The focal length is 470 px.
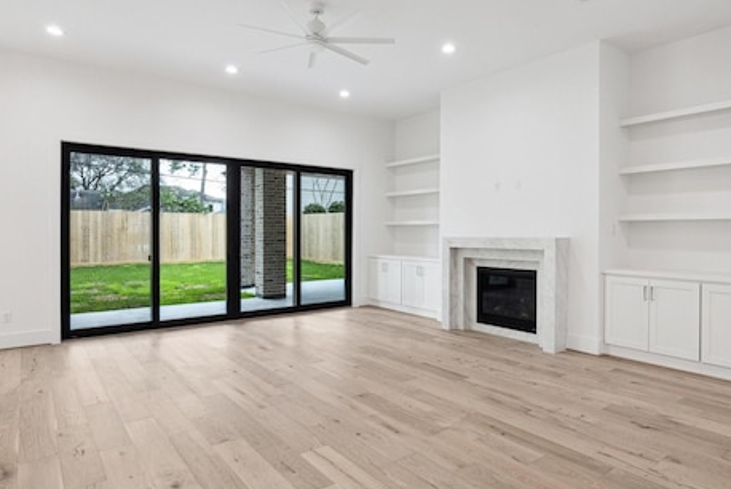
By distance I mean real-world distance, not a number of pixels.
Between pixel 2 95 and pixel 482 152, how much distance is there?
17.9 ft

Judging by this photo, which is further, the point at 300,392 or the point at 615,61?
the point at 615,61

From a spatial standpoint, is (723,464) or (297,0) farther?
(297,0)

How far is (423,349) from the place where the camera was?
498 centimetres

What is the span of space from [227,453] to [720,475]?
102 inches

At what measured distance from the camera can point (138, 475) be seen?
2.45 meters

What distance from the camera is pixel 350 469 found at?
249 cm

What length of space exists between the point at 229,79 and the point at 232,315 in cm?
317

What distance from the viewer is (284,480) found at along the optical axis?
2385 millimetres

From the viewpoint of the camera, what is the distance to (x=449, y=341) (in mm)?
5339

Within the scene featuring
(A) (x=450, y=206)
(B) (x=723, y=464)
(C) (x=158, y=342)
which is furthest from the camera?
(A) (x=450, y=206)

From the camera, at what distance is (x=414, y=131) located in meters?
7.78

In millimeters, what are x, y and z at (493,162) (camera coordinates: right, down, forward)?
(1595, -1024, 5699)

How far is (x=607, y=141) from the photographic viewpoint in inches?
186

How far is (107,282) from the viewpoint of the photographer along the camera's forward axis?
19.0 ft

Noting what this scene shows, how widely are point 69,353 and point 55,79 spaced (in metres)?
3.05

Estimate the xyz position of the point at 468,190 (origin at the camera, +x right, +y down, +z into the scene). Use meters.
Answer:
(1.35, -0.70, 6.02)

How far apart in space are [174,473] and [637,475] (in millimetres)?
2356

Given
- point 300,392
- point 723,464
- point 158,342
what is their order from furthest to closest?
1. point 158,342
2. point 300,392
3. point 723,464

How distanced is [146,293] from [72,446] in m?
3.44

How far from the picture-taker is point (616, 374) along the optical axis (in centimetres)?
409

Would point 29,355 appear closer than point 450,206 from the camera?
Yes

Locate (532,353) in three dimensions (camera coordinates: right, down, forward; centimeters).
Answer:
(171, 110, 477)
